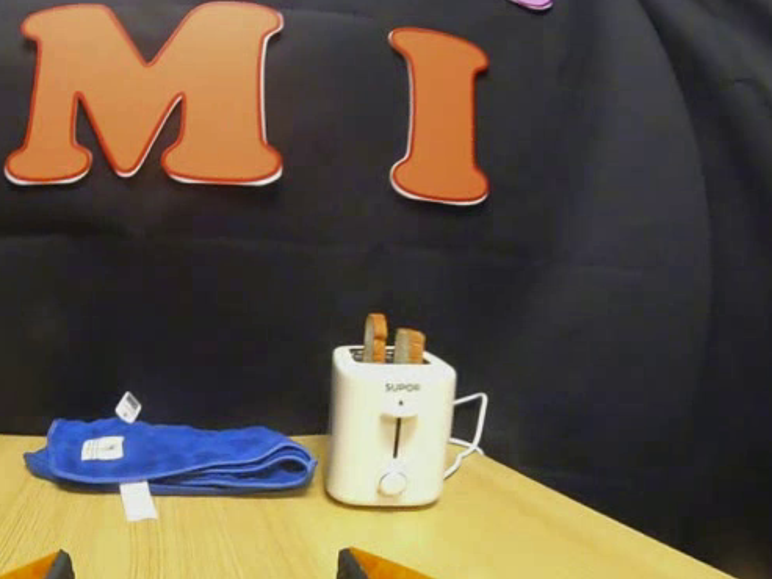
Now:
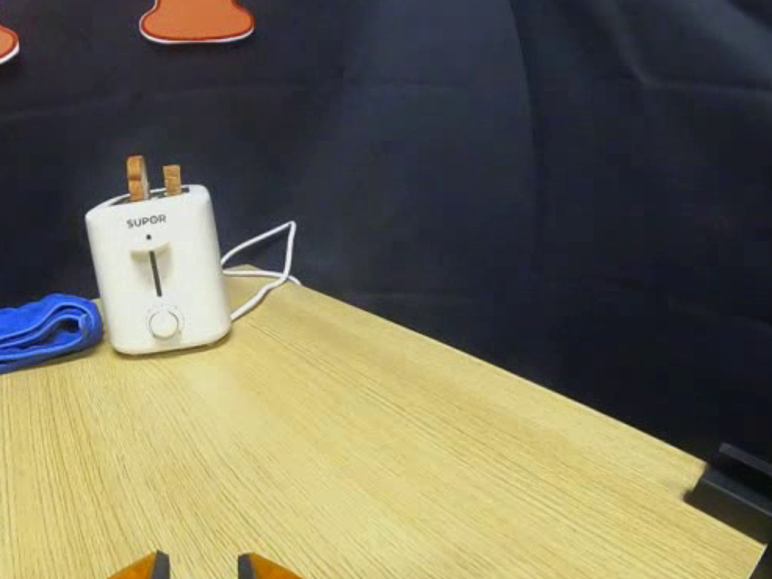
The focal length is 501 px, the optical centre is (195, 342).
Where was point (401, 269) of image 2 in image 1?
[571, 447]
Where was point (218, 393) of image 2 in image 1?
[444, 556]
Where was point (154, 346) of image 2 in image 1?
[374, 501]
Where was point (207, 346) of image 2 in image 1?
[420, 507]
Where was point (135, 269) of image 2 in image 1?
[380, 430]
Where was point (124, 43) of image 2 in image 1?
[372, 187]
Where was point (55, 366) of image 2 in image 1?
[268, 500]
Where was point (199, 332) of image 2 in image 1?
[418, 495]
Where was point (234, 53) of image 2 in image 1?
[466, 217]
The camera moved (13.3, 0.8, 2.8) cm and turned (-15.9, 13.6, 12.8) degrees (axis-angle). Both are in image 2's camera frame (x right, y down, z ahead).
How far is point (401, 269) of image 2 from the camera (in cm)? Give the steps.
Match in image 1: (571, 447)
Lens distortion: too large to triangulate
Estimated depth ≈ 80.7 cm
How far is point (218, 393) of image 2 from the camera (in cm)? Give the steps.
Match in image 1: (444, 556)
Lens distortion: too large to triangulate
Estimated depth ≈ 42.5 cm
